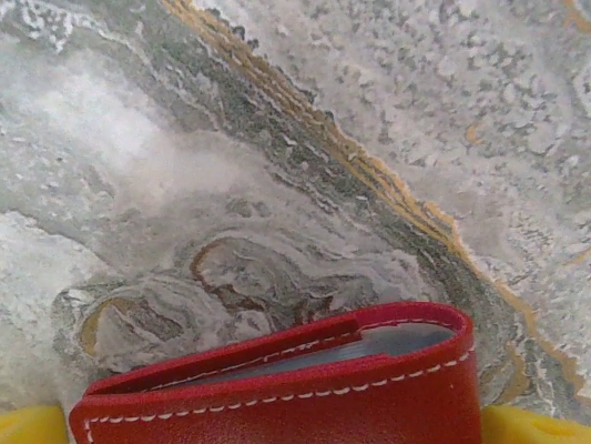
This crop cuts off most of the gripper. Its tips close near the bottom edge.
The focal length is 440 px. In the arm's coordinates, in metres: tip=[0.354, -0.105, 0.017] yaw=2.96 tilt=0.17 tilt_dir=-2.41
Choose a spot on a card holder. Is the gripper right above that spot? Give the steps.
Card holder: at (336, 424)
Where the gripper would land: (269, 430)
Gap right in the image ≈ 0.010 m
Gap up in the image ≈ 0.014 m
Image right, in the arm's axes = (cos(yaw), sin(yaw)) = (cos(2.96), sin(2.96)) = (-0.984, 0.181)
Image up, in the arm's axes = (-sin(yaw), cos(yaw)) = (-0.181, -0.984)
Move = gap right × image right + gap up × image up = 0.010 × (-0.984, 0.181) + 0.014 × (-0.181, -0.984) = (-0.012, -0.012) m
New position = tip + move = (0.354, -0.105) + (-0.012, -0.012) = (0.342, -0.117) m
Distance to move = √((-0.012)² + (-0.012)²) = 0.017 m
Lined up (within 0.02 m)? 0.017 < 0.02, so yes
